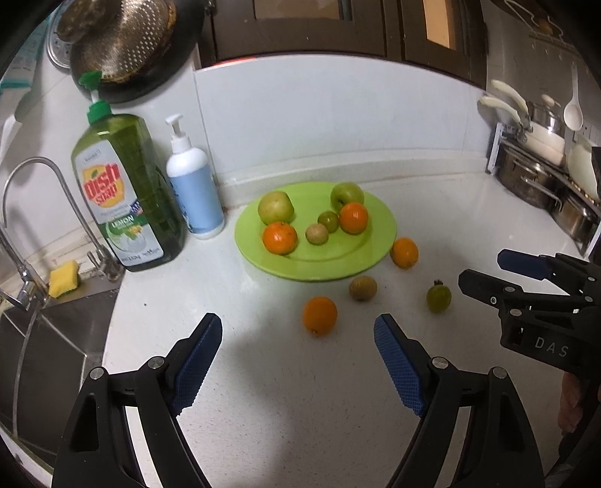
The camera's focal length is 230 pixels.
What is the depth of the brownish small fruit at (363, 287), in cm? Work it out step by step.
Real span: about 2.6 cm
Edge pixels: (363, 275), (363, 301)
Span in pixels = 301 - 275 = 26 px
Depth = focal length * real span / span in pixels = 230 * 2.6 / 26 = 23.0 cm
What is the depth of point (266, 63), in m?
0.257
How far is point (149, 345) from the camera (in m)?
0.203
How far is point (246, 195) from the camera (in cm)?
38.8
